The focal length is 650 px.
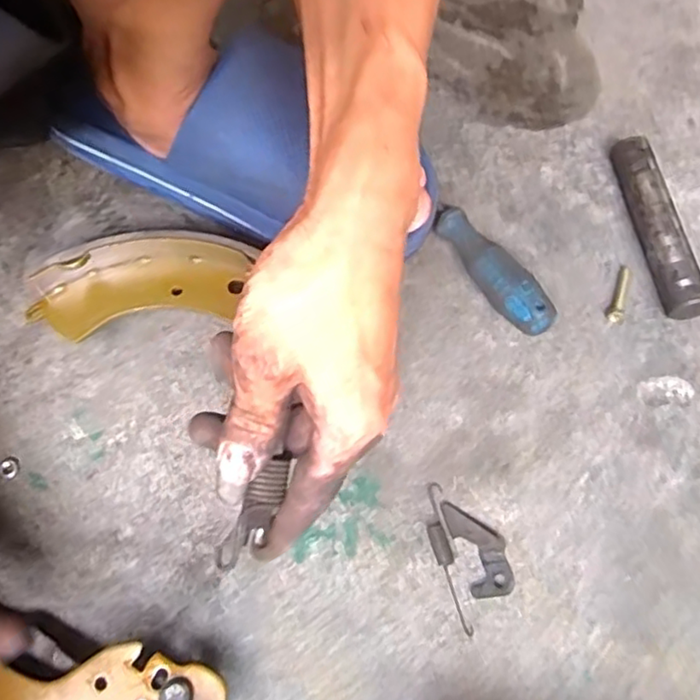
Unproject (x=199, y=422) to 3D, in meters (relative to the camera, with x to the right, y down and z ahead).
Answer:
(-0.069, 0.034, 0.297)

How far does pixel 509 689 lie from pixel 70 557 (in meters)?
0.237

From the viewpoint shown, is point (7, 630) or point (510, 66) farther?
point (510, 66)

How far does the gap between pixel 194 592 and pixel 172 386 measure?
0.117 metres

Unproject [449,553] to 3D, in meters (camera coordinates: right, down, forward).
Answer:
(0.052, 0.107, 0.338)

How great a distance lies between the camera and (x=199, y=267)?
39.2 cm

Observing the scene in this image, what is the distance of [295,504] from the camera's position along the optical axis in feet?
0.886

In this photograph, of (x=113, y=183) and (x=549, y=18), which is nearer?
(x=113, y=183)

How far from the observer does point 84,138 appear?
43.1cm

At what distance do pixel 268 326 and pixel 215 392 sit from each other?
15.7 cm

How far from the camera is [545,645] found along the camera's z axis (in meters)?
0.325

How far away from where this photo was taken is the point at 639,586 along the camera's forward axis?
1.096ft

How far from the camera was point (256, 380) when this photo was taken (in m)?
0.243

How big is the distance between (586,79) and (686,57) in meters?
0.082

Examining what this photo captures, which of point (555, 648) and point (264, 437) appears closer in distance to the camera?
point (264, 437)

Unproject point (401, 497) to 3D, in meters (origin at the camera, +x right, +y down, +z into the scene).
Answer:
(0.028, 0.081, 0.356)

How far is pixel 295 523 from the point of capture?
0.275m

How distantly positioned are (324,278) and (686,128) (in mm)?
356

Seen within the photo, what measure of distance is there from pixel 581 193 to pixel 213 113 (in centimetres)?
24.5

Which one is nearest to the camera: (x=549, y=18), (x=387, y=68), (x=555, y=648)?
(x=387, y=68)

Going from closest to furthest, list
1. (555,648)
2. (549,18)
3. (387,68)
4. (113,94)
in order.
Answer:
(387,68) → (555,648) → (113,94) → (549,18)

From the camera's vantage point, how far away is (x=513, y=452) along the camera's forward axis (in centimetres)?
36.4

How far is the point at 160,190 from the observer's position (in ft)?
1.421
